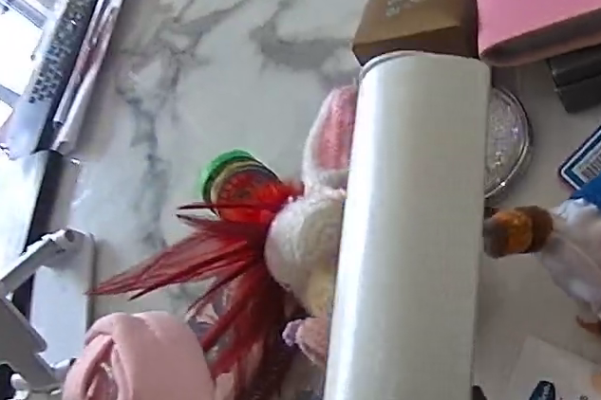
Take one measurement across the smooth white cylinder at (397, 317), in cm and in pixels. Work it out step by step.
Real span ≈ 2.3 cm
Opposite edges: (333, 312), (475, 324)
Apparent span = √((475 − 333)² + (324 − 312)²) = 143 px
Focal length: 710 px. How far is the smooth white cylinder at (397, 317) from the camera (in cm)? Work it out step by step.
Distance from the camera = focal length × real span ÷ apparent span = 710 × 2.3 ÷ 143 = 11.4 cm
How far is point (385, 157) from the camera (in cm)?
11.9
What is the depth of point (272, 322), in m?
0.341
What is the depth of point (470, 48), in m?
0.328
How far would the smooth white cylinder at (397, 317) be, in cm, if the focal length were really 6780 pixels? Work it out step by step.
Distance from the camera = focal length × real span ÷ apparent span = 6780 × 2.3 ÷ 143 = 109.0 cm
